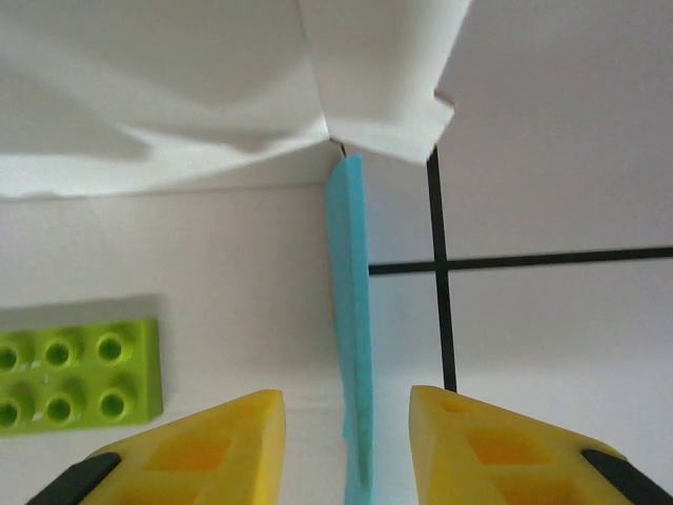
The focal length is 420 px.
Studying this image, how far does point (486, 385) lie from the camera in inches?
5.18

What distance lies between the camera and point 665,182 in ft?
0.441

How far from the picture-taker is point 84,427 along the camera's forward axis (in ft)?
0.415

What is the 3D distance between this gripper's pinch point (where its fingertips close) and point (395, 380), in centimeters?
4.4

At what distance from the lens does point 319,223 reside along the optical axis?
5.47 inches

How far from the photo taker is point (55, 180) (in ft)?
0.474

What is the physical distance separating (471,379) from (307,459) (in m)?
0.058

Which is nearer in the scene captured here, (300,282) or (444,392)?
(444,392)

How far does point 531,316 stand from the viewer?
0.436ft

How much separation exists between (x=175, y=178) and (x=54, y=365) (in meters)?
0.070

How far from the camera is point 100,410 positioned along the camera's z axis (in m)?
0.123

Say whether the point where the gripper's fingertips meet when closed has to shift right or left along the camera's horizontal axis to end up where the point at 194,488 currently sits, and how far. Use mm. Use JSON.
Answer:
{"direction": "left", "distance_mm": 22}

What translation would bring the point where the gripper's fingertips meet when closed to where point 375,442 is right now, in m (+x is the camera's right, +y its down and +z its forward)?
(0.011, 0.024, 0.038)

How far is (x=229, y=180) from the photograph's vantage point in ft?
0.465

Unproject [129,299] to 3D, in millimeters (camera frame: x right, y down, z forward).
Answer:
(-70, 14, 140)

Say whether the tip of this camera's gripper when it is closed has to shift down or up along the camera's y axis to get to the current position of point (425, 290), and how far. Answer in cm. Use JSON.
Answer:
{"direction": "up", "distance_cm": 2.3}

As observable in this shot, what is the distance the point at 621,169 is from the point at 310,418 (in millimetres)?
130

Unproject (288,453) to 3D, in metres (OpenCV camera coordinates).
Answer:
(-0.015, 0.063, 0.133)

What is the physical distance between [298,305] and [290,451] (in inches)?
1.84

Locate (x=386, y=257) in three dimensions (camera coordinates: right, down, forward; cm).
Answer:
(1.6, 0.0, 13.7)

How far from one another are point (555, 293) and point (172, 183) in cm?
13.3

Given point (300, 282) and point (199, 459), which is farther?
point (300, 282)

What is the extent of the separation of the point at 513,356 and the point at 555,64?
99 millimetres

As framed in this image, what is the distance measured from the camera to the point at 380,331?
0.442ft
